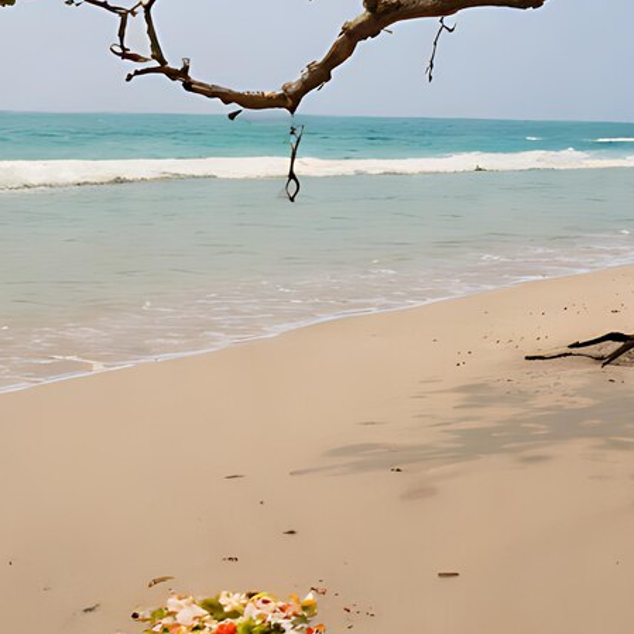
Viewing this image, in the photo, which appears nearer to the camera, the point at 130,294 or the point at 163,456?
the point at 163,456

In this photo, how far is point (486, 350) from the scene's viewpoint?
19.8 ft

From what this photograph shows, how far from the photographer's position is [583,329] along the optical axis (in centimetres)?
648

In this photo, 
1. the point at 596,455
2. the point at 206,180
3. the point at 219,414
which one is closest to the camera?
the point at 596,455

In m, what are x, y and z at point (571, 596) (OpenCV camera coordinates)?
(0.64, 0.71, 2.62)

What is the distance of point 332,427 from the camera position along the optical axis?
14.4 ft

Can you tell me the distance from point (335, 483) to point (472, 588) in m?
0.95

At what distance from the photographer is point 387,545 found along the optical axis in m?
3.01

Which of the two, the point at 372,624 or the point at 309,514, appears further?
the point at 309,514

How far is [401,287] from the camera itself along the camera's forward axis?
9.14m

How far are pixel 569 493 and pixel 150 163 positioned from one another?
28.8 meters

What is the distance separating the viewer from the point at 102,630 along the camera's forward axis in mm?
2647

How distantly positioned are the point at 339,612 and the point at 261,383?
2.77 m

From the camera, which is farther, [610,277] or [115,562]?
[610,277]

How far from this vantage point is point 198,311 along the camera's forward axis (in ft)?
26.1

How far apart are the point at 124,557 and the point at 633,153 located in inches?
1928

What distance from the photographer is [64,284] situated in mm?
9107

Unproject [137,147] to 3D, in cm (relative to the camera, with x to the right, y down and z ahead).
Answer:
(-719, -680, 4229)

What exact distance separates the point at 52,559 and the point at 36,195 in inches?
734

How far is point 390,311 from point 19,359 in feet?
9.06

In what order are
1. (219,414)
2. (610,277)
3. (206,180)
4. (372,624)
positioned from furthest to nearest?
(206,180) → (610,277) → (219,414) → (372,624)

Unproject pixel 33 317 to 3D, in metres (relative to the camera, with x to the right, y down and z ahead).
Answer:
(-2.06, 0.00, 7.67)

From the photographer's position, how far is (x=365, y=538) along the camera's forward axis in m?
3.08
